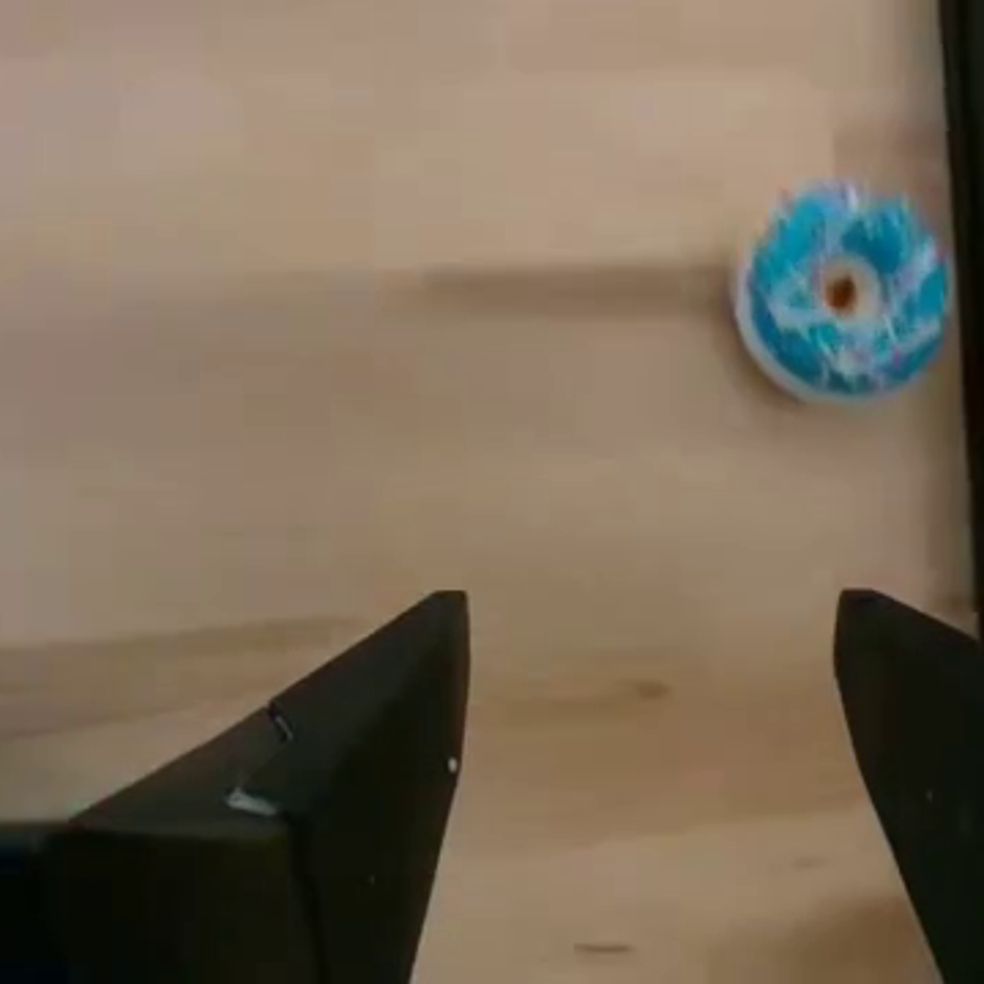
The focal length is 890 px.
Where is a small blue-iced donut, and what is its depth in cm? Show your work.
Pixel: (845, 282)
Edges: (840, 184), (840, 400)
Size in the image = 400 - 184 = 216 px
Actual size ≈ 4.8 cm
Distance = focal length * actual size / size in the image = 890 * 4.8 / 216 = 19.8 cm
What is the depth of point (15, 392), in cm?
18.0
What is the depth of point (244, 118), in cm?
18.7
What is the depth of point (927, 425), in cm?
21.8
